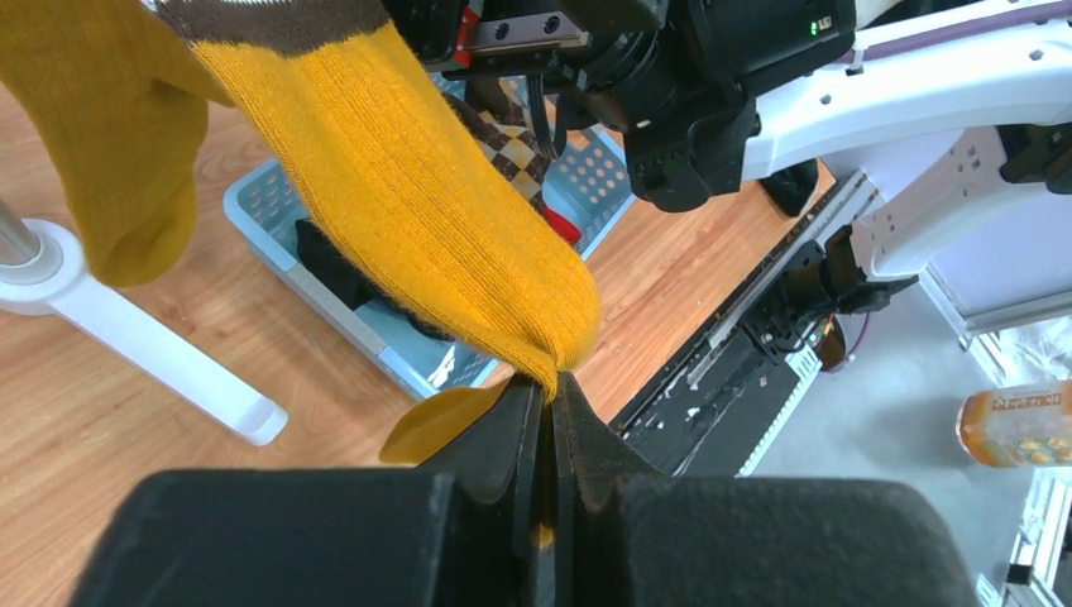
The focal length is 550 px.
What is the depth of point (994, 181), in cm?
37.6
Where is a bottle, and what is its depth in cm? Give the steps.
Location: (1014, 420)
Edge pixels: (1013, 387), (1016, 466)
Apparent size = √((1016 − 1013)² + (466 − 387)²) = 79 px
True size ≈ 10.0 cm
Distance = focal length × true size / apparent size = 550 × 10.0 / 79 = 69.6 cm
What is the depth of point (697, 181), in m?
0.294
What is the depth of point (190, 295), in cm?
39.6
